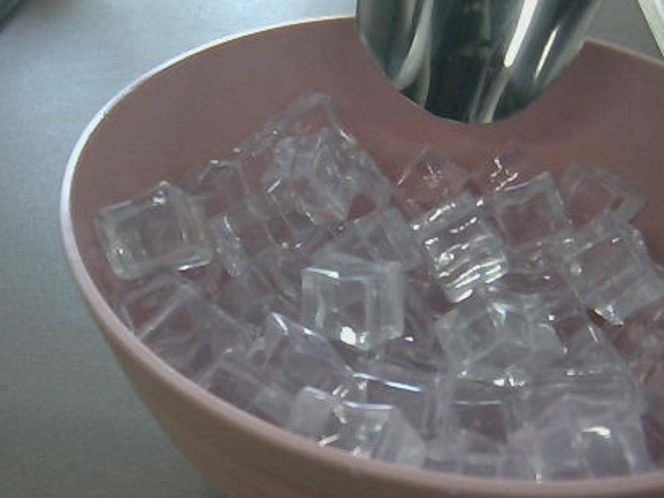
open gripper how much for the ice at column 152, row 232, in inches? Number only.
0.8

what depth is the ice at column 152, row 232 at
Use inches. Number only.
8.0

